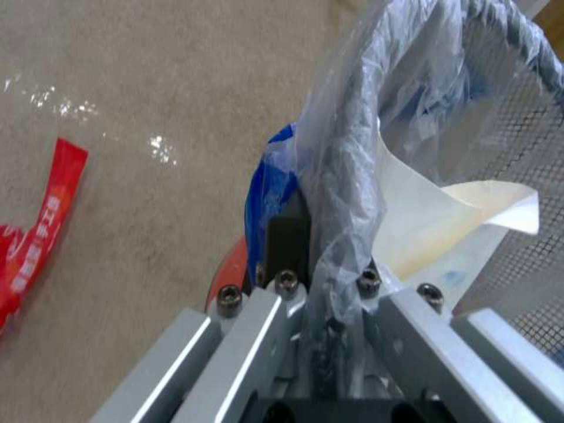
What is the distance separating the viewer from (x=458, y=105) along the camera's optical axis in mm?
169

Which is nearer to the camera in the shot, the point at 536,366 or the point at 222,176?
the point at 536,366

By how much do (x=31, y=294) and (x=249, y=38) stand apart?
0.561 metres

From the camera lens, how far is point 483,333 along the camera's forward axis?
6.9cm

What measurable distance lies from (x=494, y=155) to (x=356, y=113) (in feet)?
0.434

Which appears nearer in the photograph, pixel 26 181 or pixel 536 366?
pixel 536 366

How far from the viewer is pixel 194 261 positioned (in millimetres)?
459

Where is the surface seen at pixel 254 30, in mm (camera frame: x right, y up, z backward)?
(-67, 329, -704)

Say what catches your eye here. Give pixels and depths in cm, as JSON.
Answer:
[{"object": "red strip", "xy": [36, 235], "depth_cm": 36.0}]

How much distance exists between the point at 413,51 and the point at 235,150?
454 millimetres

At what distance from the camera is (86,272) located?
39.7cm

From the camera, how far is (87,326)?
1.233 ft

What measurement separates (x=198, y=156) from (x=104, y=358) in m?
0.278

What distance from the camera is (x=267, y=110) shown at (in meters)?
0.629

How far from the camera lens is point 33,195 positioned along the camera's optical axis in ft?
1.322

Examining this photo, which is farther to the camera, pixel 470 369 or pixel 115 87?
pixel 115 87

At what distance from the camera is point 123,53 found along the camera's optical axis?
538 millimetres

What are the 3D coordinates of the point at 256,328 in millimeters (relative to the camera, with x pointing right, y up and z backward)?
(-7, -24, -76)
